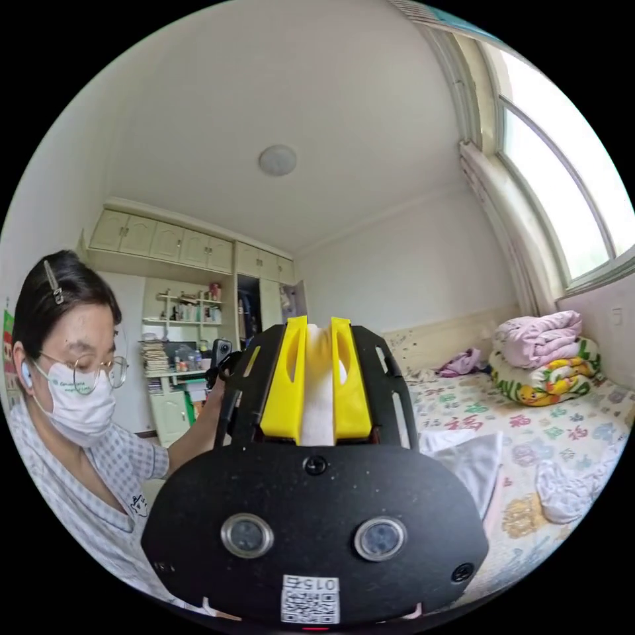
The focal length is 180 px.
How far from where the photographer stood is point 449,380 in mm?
1854

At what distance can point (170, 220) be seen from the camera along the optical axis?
2095mm

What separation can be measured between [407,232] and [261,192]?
2.354 metres

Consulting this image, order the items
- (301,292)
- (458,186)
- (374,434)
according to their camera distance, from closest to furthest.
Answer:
(374,434), (458,186), (301,292)

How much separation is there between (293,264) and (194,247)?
2.136 meters

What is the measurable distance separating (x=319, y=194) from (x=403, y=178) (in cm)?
130.0

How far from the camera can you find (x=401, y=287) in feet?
9.046

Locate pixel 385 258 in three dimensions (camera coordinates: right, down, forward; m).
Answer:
(1.152, -1.062, 2.896)

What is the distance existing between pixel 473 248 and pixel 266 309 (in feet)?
11.935

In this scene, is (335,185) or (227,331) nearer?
(335,185)

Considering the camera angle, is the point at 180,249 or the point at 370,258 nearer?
the point at 180,249

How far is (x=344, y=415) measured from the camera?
0.063m

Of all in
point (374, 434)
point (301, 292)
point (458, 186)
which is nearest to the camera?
point (374, 434)

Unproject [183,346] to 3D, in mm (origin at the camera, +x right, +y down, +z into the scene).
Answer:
(-2106, 385, 2478)

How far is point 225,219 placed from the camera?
257.8 centimetres

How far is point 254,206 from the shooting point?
2.443 metres

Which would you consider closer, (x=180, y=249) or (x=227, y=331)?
(x=180, y=249)

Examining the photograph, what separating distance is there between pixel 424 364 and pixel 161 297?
14.303 ft

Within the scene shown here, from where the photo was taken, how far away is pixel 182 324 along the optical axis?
2675mm

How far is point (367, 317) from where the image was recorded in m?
3.085

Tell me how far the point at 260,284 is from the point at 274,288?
350mm

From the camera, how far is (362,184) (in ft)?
7.396

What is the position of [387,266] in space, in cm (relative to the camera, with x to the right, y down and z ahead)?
(116.2, -90.9, 288.7)
